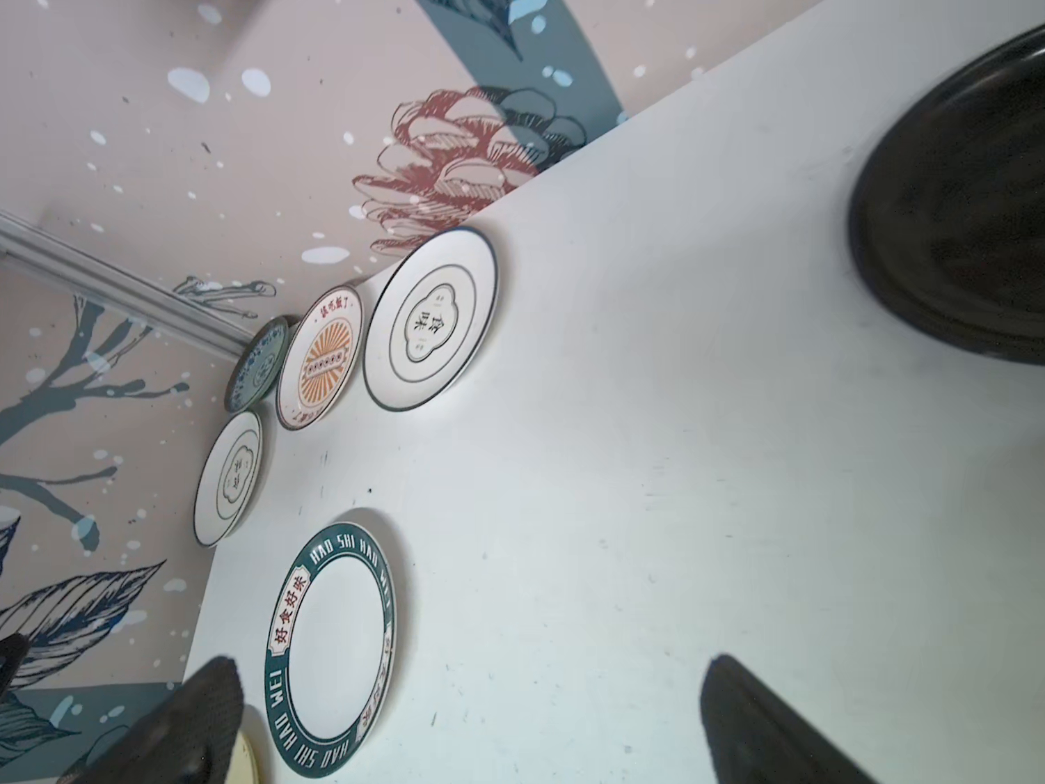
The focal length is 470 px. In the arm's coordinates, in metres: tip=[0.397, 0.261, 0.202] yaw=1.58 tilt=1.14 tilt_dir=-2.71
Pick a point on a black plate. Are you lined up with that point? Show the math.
Black plate: pixel (996, 204)
Where the gripper would land if lowered vertically: (737, 681)
Error right in the image ≈ 0.155 m
Error up in the image ≈ 0.171 m
Image right, in the arm's axes = (cos(yaw), sin(yaw)) = (cos(1.58), sin(1.58)) = (-0.009, 1.000)
Image up, in the arm's axes = (-sin(yaw), cos(yaw)) = (-1.000, -0.009)
Move = error right · image right + error up · image up = 0.155 · (-0.009, 1.000) + 0.171 · (-1.000, -0.009) = (-0.172, 0.153) m
Goal = tip + move = (0.397, 0.261) + (-0.172, 0.153) = (0.225, 0.414) m
Distance to move = √((-0.172)² + 0.153²) = 0.230 m
Lined up (within 0.02 m)? 0.230 ≥ 0.02, so no
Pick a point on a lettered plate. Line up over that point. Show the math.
Lettered plate: pixel (332, 619)
Where the gripper would land if lowered vertically: (737, 681)
Error right in the image ≈ -0.324 m
Error up in the image ≈ 0.053 m
Image right, in the arm's axes = (cos(yaw), sin(yaw)) = (cos(1.58), sin(1.58)) = (-0.009, 1.000)
Image up, in the arm's axes = (-sin(yaw), cos(yaw)) = (-1.000, -0.009)
Move = error right · image right + error up · image up = -0.324 · (-0.009, 1.000) + 0.053 · (-1.000, -0.009) = (-0.050, -0.324) m
Goal = tip + move = (0.397, 0.261) + (-0.050, -0.324) = (0.347, -0.063) m
Distance to move = √((-0.050)² + (-0.324)²) = 0.328 m
Lined up before moving (within 0.02 m)? 0.328 ≥ 0.02, so no
